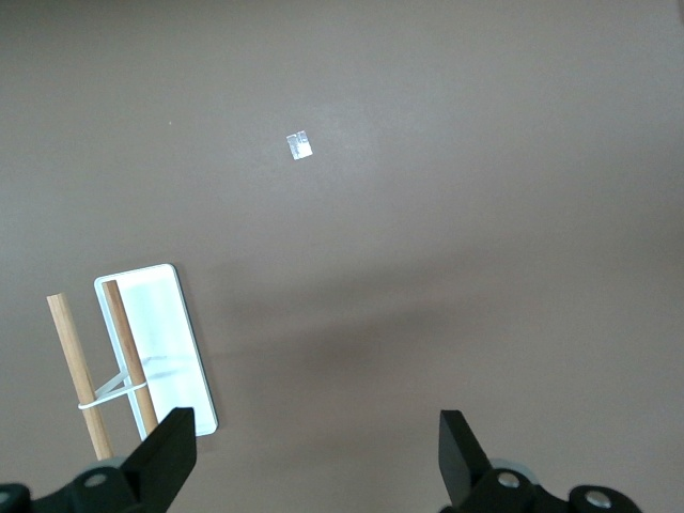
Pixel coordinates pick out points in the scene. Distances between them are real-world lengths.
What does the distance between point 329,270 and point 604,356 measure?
382 millimetres

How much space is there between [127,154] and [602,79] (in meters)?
0.585

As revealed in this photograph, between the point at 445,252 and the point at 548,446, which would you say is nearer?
the point at 445,252

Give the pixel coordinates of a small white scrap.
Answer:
(299,145)

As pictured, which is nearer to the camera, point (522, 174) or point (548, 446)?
point (522, 174)

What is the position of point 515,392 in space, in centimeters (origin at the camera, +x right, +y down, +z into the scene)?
(22.9, 17.7, 55.3)

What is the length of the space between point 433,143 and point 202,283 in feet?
1.115

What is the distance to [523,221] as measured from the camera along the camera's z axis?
52.0 cm

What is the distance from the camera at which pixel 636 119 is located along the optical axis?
0.501 m

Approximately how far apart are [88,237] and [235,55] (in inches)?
11.60

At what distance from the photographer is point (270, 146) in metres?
0.507

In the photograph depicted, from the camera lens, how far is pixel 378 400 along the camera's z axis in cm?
55.6

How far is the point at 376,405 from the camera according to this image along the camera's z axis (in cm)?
55.7

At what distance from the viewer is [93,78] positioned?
19.49 inches

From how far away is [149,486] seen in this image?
115 mm

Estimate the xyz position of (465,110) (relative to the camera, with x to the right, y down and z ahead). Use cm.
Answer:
(14.5, -18.3, 50.0)

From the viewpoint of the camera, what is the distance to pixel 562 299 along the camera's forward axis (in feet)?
1.754
